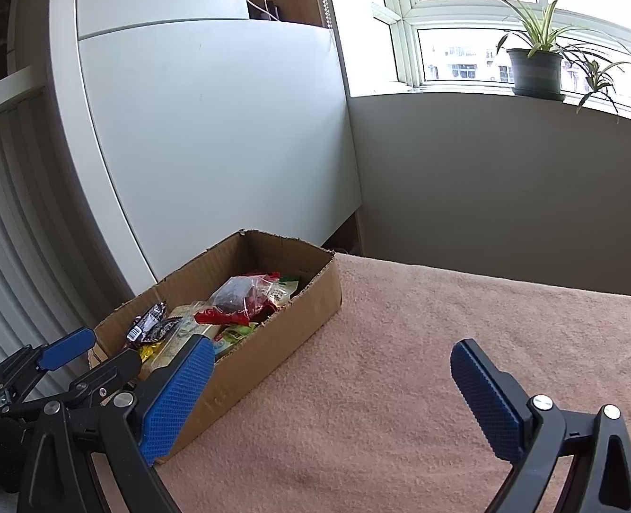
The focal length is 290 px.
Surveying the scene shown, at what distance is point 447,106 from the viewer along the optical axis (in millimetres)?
577

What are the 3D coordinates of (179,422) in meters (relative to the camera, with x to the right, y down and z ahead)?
(-0.045, 0.054, 0.077)

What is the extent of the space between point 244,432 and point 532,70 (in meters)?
0.812

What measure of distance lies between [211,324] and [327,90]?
612 millimetres

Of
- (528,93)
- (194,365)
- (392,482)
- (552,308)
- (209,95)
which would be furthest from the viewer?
(528,93)

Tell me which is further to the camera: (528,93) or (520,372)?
(528,93)

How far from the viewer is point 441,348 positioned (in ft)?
0.786

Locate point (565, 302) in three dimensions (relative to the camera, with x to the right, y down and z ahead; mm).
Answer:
(275, 51, 231)

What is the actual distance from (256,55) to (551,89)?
644mm

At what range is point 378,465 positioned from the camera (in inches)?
6.41

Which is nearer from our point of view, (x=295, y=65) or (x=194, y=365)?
(x=194, y=365)

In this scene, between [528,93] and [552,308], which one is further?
[528,93]

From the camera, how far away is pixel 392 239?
2.831ft

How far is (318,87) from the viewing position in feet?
1.941

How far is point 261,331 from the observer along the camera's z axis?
222 millimetres

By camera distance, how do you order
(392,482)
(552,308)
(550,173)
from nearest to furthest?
(392,482)
(552,308)
(550,173)

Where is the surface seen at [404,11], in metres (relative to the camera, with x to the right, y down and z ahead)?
(0.401, -1.164, 0.968)

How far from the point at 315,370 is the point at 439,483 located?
0.148 meters

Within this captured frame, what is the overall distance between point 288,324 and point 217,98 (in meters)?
0.356

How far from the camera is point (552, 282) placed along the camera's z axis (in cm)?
62.7

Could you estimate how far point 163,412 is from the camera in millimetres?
69

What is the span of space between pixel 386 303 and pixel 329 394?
0.397 feet

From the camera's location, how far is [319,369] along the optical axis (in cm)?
24.9
